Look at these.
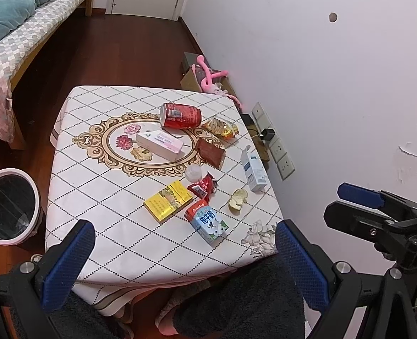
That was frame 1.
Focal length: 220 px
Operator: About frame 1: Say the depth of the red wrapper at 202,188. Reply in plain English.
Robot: 0.492 meters from the camera.
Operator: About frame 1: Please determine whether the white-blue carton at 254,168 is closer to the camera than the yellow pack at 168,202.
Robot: No.
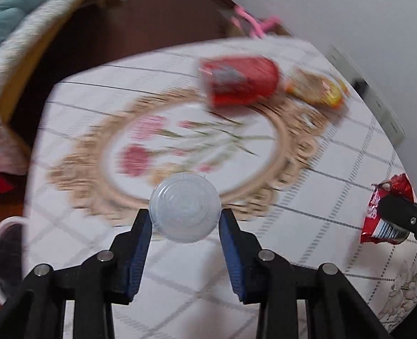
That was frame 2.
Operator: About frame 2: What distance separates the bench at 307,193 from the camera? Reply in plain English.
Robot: Maybe 0.236 meters.
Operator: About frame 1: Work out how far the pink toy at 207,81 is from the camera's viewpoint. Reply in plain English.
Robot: About 1.305 meters from the camera.
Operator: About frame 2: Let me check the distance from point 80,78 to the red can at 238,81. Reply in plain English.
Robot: I'd say 0.312 meters.
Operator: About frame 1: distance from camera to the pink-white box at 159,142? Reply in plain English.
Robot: Its depth is about 0.510 meters.
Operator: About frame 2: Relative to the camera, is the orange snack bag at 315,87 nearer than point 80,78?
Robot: Yes.
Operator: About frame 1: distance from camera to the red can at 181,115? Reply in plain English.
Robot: Estimated at 0.561 meters.
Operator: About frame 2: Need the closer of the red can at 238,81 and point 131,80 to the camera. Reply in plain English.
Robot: The red can at 238,81 is closer to the camera.
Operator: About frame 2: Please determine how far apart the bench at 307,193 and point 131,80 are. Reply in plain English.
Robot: My estimate is 0.320 meters.
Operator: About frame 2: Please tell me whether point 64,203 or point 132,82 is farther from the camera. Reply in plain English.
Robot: point 132,82
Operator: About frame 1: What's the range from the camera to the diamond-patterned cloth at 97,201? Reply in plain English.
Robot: Roughly 0.409 meters.
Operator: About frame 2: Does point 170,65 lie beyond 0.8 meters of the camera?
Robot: No.
